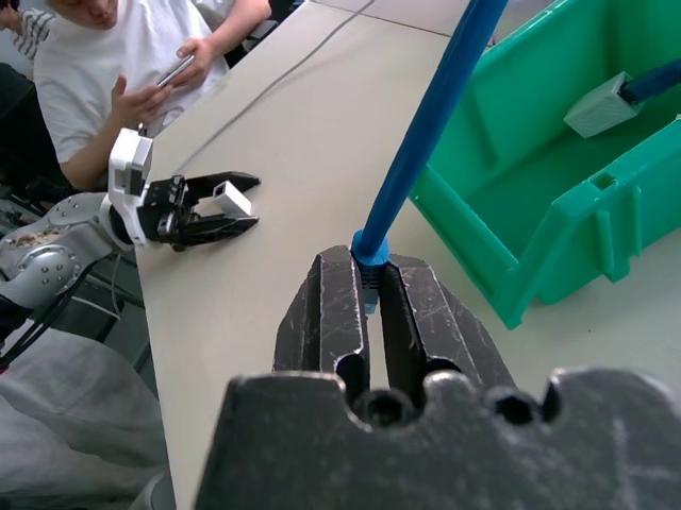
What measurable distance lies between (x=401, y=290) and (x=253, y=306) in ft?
0.815

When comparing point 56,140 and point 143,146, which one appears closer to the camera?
point 143,146

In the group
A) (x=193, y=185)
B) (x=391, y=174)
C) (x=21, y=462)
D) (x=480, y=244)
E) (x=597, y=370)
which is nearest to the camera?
(x=597, y=370)

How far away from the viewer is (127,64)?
3.520 feet

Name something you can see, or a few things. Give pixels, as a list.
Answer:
- blue cable (430,119)

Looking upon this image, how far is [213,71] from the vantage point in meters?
1.168

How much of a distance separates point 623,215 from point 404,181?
0.124 m

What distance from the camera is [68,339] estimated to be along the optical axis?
847 millimetres

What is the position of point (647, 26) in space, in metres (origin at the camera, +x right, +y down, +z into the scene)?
(0.160, -0.116, 0.214)

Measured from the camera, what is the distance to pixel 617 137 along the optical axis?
0.773ft

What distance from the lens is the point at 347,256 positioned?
0.095 metres

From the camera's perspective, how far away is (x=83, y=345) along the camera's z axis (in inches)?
34.28

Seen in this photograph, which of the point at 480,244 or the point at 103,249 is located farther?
the point at 103,249

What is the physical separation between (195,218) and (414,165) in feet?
1.174

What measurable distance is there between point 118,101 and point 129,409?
0.741 meters

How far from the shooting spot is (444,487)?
46mm

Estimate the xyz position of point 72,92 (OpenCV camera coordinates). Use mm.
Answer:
(-668, -412, 1072)

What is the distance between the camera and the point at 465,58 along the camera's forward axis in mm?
69
